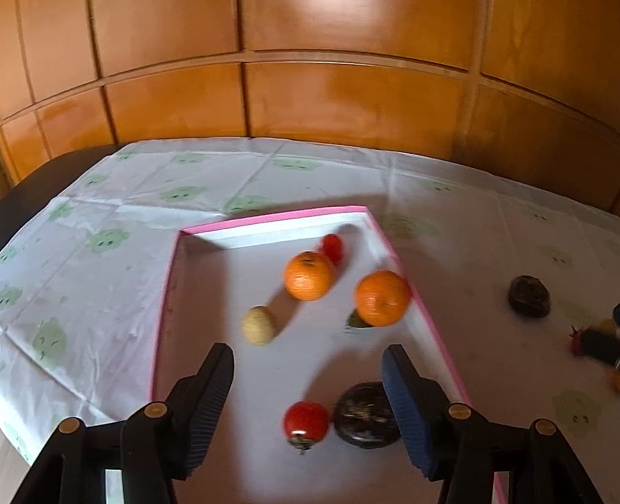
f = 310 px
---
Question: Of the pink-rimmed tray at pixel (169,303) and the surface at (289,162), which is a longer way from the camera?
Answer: The surface at (289,162).

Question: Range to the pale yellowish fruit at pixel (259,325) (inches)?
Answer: 8.1 inches.

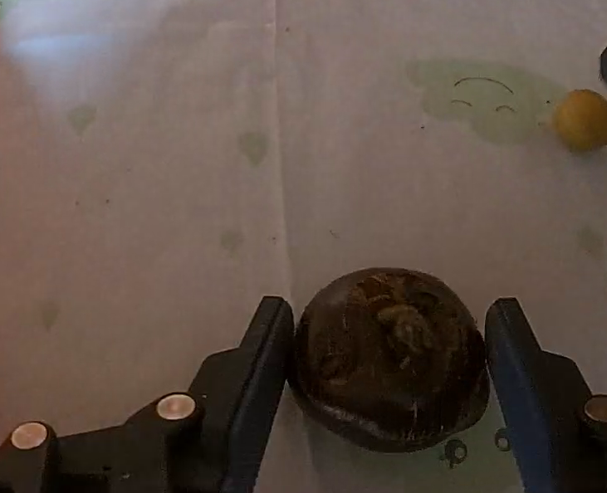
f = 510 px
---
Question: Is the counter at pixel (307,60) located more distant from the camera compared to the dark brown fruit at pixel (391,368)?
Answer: Yes.

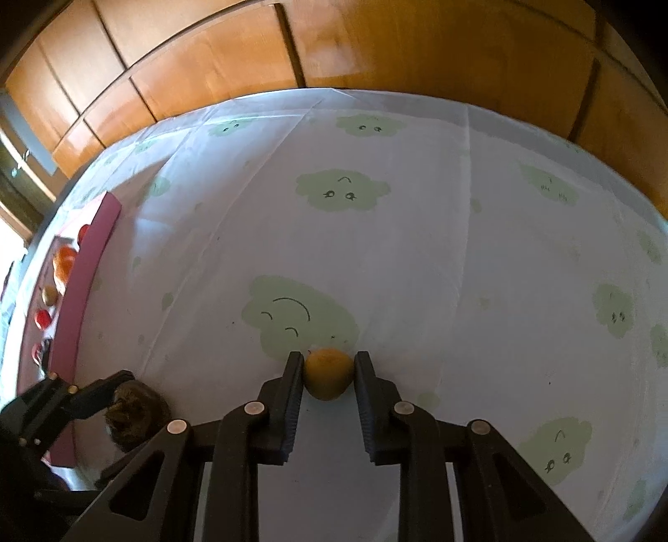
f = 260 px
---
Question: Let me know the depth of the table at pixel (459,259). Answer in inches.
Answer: 5.3 inches.

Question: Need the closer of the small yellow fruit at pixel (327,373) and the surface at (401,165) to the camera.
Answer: The small yellow fruit at pixel (327,373).

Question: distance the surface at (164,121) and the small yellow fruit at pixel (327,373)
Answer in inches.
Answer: 21.0 inches.

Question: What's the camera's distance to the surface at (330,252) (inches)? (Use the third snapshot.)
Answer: 5.9 inches.

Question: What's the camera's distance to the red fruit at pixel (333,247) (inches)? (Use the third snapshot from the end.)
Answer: 10.6 inches.

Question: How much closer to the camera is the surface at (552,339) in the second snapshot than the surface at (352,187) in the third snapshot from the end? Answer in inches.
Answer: 10.0 inches.

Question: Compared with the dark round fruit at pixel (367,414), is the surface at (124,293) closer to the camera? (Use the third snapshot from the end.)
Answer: No.

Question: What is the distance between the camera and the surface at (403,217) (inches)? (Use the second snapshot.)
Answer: 6.1 inches.

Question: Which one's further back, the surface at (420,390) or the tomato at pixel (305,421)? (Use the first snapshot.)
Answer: The tomato at pixel (305,421).

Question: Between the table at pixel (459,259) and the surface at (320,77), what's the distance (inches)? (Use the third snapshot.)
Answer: 12.2 inches.

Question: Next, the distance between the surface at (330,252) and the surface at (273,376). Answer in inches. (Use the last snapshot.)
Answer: 3.0 inches.

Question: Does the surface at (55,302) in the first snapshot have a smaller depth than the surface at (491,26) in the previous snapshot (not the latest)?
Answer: No.

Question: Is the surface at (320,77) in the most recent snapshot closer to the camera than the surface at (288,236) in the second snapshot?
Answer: No.

